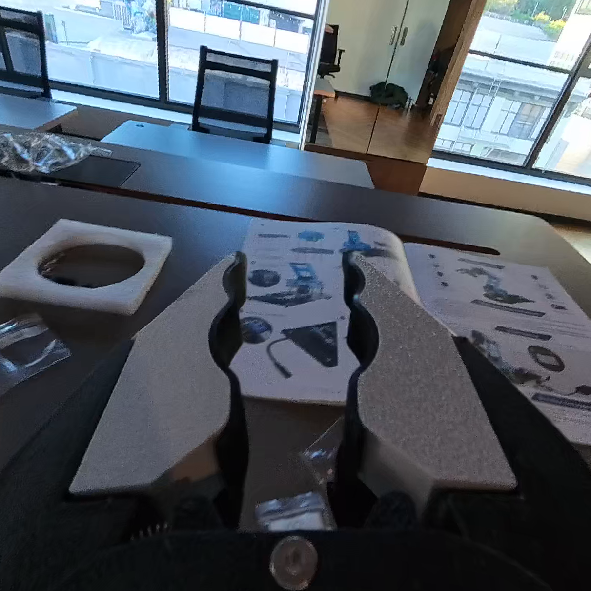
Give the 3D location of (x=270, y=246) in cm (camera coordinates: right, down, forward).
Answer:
(-2.9, -5.9, 46.9)

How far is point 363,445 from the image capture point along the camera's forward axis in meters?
0.071

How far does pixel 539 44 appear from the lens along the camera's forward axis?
3057 mm

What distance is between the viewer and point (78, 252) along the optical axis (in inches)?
15.80

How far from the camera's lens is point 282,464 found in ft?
0.846

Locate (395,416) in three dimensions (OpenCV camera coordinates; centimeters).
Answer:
(1.9, 2.3, 7.4)

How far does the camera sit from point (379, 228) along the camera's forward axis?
521 mm

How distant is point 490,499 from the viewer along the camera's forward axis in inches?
2.41

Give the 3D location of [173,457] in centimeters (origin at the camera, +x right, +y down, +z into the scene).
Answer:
(-2.1, 2.8, 6.8)

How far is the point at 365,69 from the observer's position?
102.80 inches

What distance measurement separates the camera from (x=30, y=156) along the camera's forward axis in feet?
1.776

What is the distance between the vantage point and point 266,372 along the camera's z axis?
31.5cm
